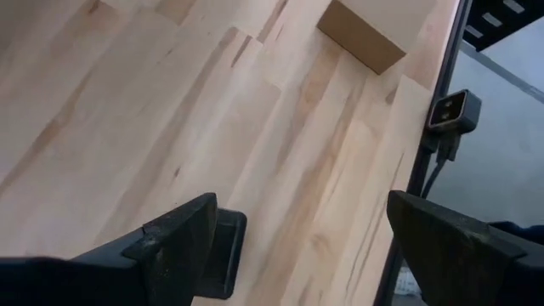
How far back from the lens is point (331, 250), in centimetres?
~29.1 centimetres

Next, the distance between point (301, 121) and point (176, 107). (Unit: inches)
~5.3 inches

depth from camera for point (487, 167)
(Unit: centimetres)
~138.3 centimetres

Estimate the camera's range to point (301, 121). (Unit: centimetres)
~31.2 centimetres

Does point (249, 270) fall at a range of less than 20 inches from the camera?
Yes

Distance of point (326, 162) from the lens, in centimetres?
~31.0 centimetres

